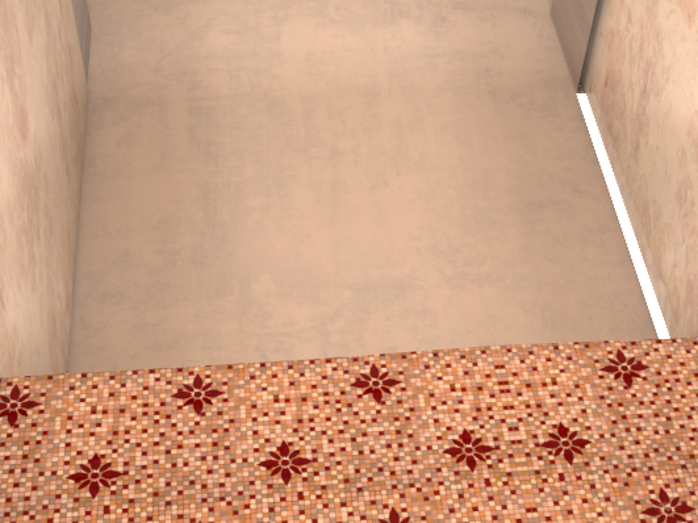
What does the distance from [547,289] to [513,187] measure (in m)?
1.03

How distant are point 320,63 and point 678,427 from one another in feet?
21.3

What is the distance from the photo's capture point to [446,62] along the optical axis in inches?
381

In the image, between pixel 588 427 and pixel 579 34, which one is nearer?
pixel 588 427

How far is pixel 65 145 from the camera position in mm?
7909

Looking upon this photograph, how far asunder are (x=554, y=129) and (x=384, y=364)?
5.76m

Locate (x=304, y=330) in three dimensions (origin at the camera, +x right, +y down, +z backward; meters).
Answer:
(-0.30, 0.46, -7.70)

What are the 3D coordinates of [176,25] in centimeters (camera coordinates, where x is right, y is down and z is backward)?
(-144, -197, -990)

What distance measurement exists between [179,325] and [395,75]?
307 cm

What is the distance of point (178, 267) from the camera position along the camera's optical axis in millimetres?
8047

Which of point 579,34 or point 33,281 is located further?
point 579,34

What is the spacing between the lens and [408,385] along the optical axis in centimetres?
371

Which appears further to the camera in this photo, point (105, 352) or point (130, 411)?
point (105, 352)

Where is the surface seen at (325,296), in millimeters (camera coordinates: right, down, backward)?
(-160, 240, -7905)

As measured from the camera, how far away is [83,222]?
8316mm

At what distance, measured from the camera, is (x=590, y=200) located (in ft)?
28.3

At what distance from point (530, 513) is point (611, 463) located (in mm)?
326

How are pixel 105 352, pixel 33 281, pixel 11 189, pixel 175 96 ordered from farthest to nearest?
pixel 175 96
pixel 105 352
pixel 33 281
pixel 11 189

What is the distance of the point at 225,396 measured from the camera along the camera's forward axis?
3663 mm

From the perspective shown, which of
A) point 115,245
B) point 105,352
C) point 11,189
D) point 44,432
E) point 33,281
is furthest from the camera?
point 115,245

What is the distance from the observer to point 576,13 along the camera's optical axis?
937cm

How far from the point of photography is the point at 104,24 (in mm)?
9882

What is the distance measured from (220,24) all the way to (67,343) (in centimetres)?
360
